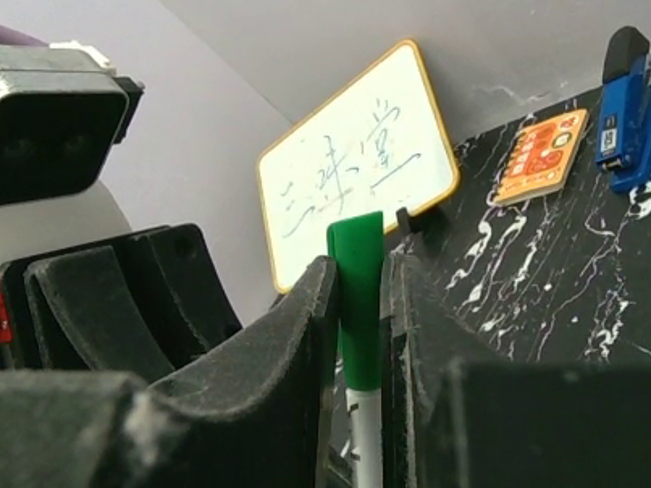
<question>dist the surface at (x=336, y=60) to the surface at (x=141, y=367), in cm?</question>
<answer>Just about 70.7 centimetres.</answer>
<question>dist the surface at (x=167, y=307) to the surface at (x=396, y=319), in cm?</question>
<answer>Just about 11.7 centimetres.</answer>
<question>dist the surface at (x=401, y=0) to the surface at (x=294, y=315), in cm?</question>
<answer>Just about 66.2 centimetres.</answer>
